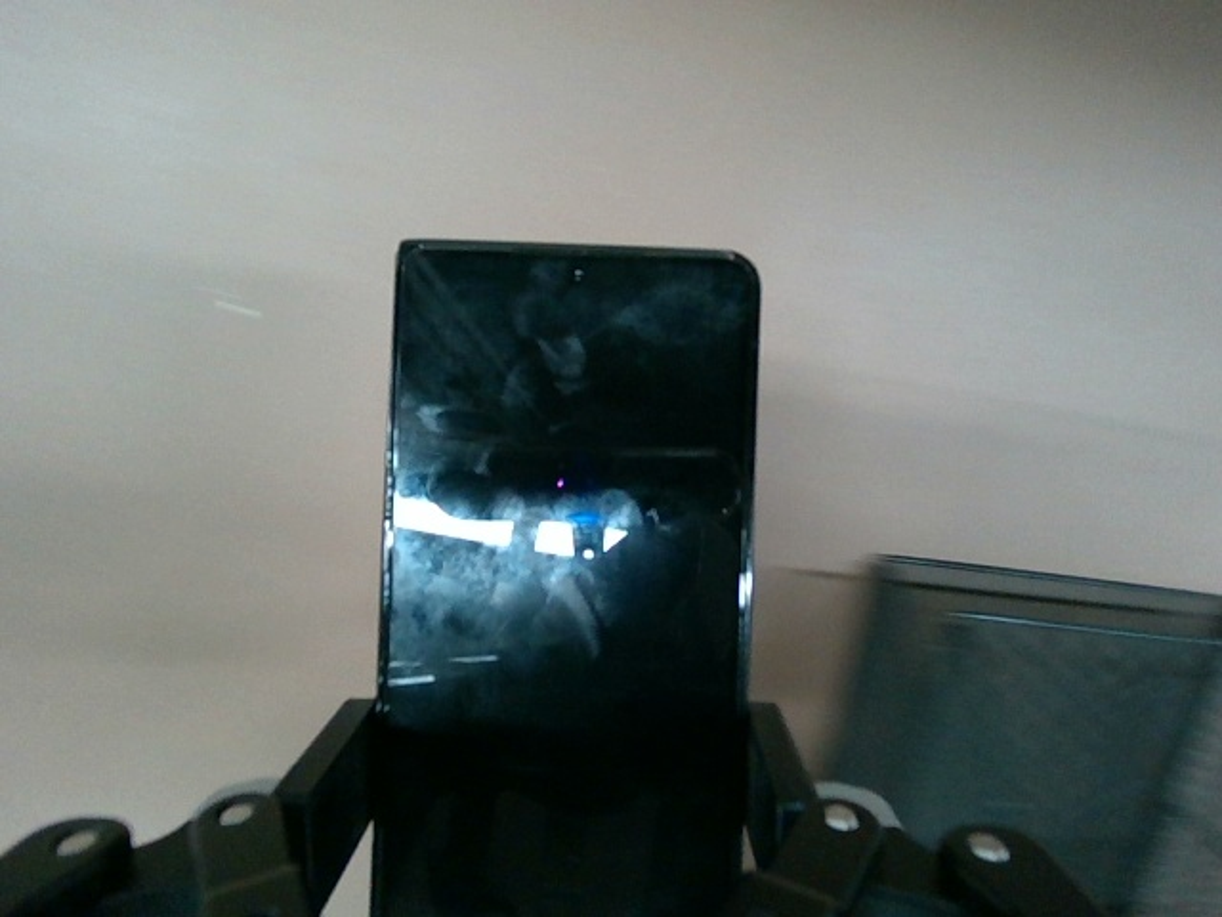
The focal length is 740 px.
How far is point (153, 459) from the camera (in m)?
0.30
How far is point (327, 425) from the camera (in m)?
0.32
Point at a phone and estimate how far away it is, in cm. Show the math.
Position in the image: (569, 440)
Edge pixels: (385, 577), (749, 589)
Size in the image = sqrt((749 - 385)^2 + (589 - 577)^2) = 364 px
True size: about 7.6 cm
Distance from the camera = focal length * true size / size in the image = 740 * 7.6 / 364 = 15.5 cm
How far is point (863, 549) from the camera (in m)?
0.38
